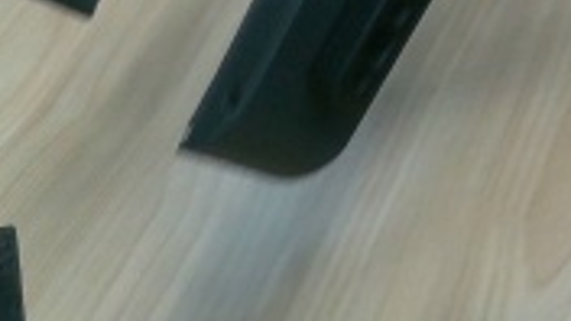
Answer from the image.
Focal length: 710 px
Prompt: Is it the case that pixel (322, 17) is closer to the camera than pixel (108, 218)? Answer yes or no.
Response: Yes.

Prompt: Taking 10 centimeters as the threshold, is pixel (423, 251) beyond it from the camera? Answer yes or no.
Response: Yes.

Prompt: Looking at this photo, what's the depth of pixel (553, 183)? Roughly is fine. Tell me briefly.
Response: Close to 23 centimeters.

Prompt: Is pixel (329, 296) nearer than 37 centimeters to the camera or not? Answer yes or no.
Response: Yes.

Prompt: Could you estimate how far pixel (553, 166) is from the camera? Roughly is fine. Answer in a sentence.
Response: The camera is 24 centimeters from pixel (553, 166).

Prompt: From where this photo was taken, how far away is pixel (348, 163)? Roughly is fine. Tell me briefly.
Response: About 25 centimeters from the camera.

